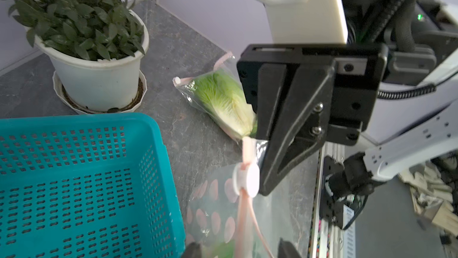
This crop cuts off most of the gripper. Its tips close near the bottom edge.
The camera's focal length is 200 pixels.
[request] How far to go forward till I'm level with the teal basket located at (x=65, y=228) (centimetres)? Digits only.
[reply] 15.8
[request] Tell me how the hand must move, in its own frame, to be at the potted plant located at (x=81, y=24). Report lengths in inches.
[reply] 8.8 left, then 3.8 up, then 10.5 forward
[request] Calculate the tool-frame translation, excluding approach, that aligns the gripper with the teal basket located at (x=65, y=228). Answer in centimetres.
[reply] 26.5 left, then 16.6 down
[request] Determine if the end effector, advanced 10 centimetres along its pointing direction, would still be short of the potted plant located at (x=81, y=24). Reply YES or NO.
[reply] YES
